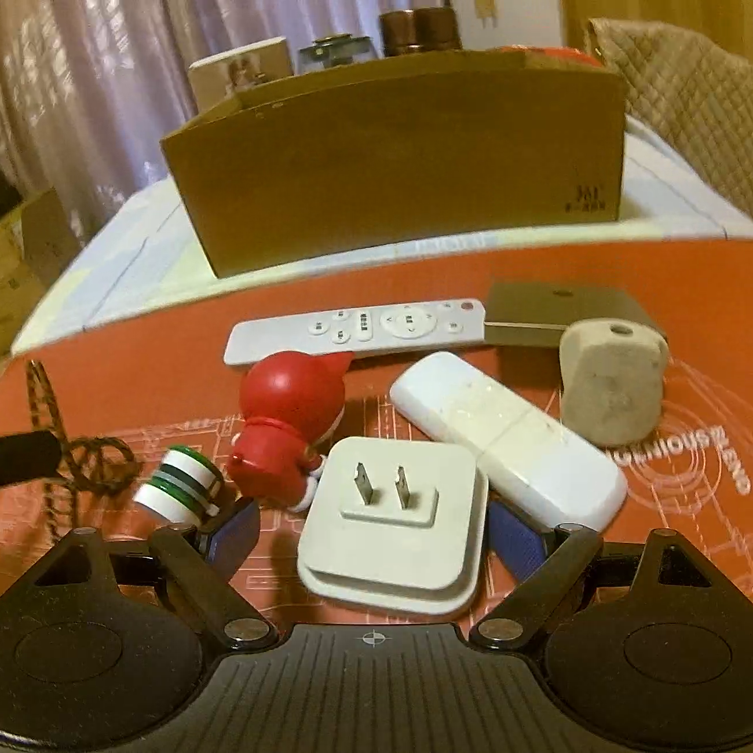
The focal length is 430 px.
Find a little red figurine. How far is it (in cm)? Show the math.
Location: (287, 430)
Endpoints: (242, 418), (328, 433)
Apparent span = sqrt((328 - 242)^2 + (433 - 418)^2) = 87 px
Actual span ≈ 3.7 cm
Depth = focal length * actual span / apparent span = 430 * 3.7 / 87 = 18.3 cm
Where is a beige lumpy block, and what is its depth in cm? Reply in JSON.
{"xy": [609, 388], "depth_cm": 15.0}
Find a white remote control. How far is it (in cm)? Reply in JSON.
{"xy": [357, 329], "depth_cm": 22.6}
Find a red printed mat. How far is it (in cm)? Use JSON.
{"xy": [721, 521], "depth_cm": 13.1}
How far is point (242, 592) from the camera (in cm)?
15.5
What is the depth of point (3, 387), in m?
0.304
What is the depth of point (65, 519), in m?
0.188
